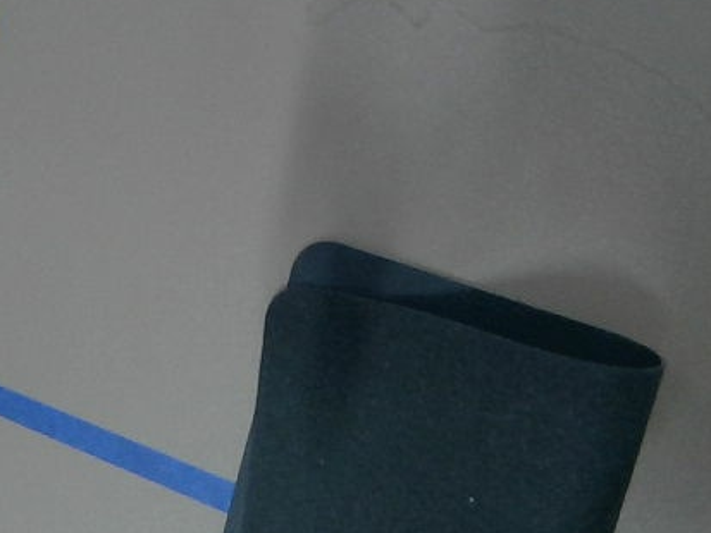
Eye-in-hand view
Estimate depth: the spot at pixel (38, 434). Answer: roughly 9.8 inches
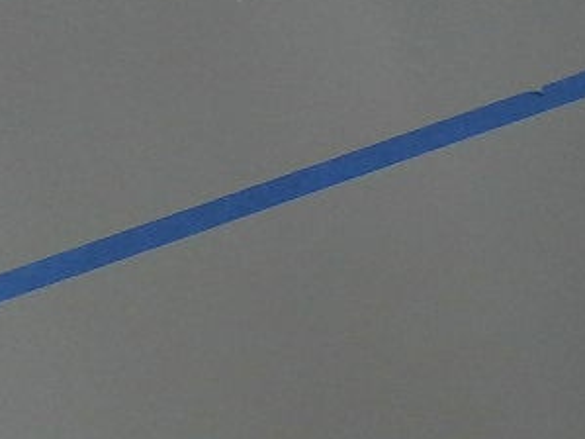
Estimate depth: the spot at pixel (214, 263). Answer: roughly 13.7 inches
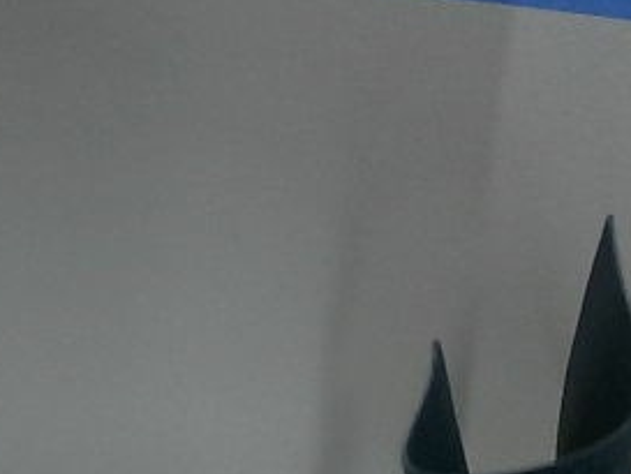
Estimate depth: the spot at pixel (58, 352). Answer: roughly 13.4 inches
